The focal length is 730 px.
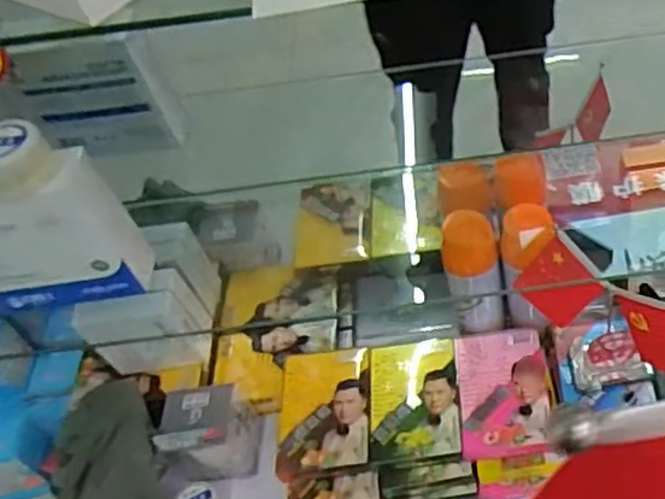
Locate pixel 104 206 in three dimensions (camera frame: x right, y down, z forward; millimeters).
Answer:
(-193, -34, 729)

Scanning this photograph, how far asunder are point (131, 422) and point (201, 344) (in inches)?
5.15

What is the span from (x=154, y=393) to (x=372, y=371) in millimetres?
267

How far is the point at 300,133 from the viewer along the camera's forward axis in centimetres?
248.7

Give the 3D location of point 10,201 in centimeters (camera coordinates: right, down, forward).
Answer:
(-25.8, -3.6, 70.7)

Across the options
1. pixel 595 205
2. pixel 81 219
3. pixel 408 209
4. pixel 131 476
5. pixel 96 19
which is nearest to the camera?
pixel 96 19

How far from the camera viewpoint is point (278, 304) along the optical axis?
41.23 inches

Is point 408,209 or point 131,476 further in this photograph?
point 408,209

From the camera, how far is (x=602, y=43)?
2.127 meters

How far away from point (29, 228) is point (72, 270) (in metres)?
0.065

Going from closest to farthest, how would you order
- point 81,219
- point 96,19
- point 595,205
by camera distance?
1. point 96,19
2. point 81,219
3. point 595,205

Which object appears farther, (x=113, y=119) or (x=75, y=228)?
(x=113, y=119)

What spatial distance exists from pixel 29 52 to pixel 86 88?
0.070 metres

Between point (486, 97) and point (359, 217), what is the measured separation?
76.0 cm

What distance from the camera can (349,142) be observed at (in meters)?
2.576

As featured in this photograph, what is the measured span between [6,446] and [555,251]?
2.127ft

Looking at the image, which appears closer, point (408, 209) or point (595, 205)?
point (595, 205)

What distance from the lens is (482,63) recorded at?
1.577 m

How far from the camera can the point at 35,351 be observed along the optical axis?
1046mm

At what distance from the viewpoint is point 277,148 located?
2471 mm

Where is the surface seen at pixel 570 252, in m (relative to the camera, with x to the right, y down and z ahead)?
(0.255, 0.002, 0.750)

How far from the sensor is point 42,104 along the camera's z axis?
0.919 m

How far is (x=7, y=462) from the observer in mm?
900
